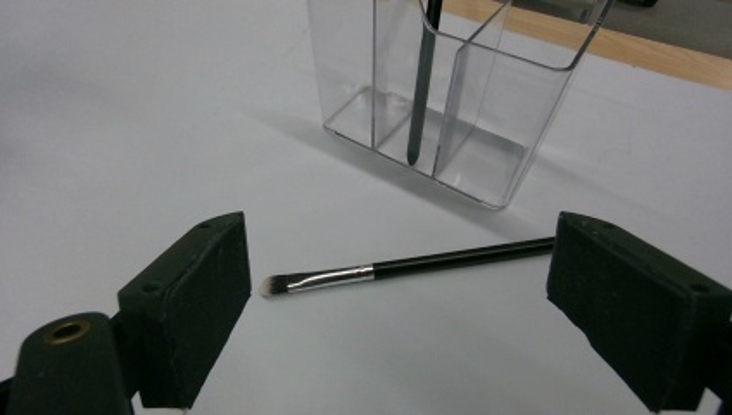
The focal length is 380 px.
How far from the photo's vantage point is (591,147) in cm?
23.3

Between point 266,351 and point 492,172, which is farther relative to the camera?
point 492,172

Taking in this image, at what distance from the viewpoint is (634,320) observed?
7.3cm

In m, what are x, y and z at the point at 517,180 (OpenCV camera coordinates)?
(0.075, -0.013, 0.185)

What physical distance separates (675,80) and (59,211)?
16.40 inches

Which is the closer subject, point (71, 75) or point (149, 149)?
point (149, 149)

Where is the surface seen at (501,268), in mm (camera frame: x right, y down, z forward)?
(66, 30, 182)

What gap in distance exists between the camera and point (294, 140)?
0.241 m

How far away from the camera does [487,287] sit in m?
0.176

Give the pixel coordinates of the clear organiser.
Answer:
[449,104]

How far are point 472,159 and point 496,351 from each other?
0.090 meters

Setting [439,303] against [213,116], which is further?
[213,116]

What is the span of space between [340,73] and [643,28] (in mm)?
1831

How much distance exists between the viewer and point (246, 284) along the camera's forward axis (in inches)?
3.72

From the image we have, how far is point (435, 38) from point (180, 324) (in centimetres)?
14.1

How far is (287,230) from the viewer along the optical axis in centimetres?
19.8

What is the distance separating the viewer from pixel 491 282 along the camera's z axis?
0.178 m

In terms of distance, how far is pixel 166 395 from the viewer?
0.066m
